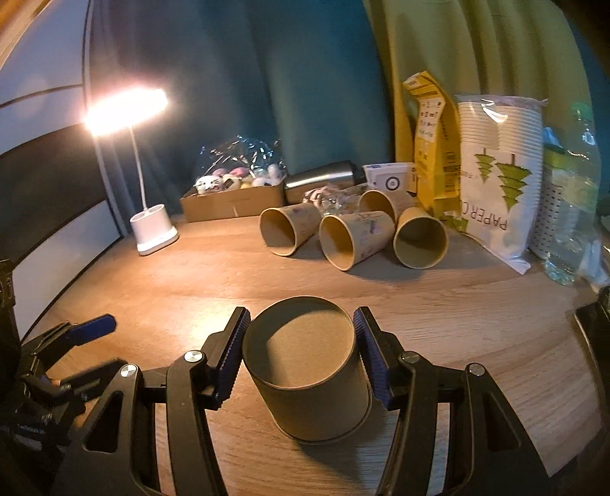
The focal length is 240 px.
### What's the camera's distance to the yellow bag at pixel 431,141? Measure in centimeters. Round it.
33 centimeters

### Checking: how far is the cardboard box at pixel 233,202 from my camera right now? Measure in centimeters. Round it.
51 centimeters

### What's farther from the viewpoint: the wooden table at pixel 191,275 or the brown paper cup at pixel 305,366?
The wooden table

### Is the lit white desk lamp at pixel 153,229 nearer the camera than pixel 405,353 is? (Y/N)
N

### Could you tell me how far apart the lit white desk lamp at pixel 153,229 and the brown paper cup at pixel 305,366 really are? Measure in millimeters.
502 millimeters

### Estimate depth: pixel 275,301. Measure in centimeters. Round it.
27 centimeters

